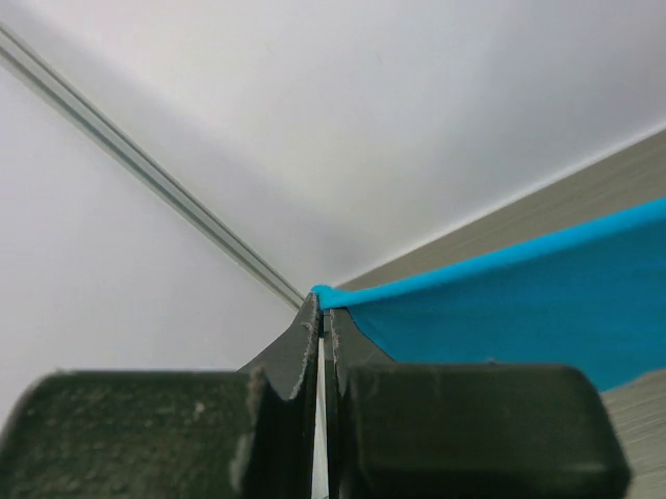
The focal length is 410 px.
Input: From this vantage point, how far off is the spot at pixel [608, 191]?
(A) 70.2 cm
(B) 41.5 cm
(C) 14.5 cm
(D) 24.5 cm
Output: (A) 70.2 cm
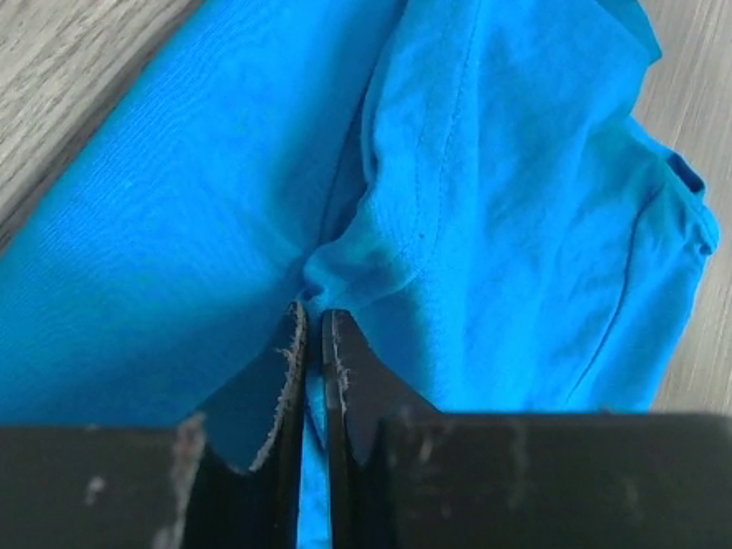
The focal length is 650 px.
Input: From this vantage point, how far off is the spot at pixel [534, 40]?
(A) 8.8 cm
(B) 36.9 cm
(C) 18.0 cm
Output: (C) 18.0 cm
